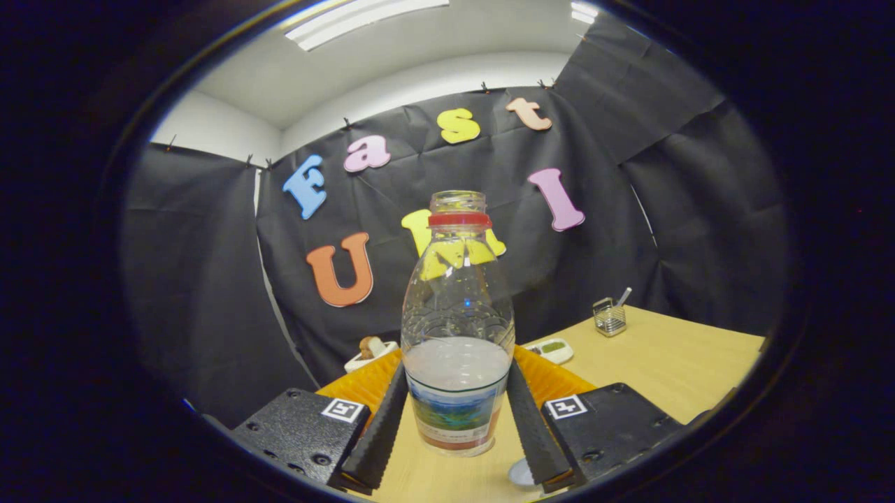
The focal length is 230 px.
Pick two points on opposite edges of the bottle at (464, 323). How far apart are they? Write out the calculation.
Real size ~ 5.3 cm
Edges: (402, 323), (513, 323)
Size in pixels = 513 - 402 = 111 px
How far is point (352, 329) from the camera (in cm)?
82.1
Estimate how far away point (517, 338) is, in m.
0.78
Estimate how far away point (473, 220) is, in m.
0.10
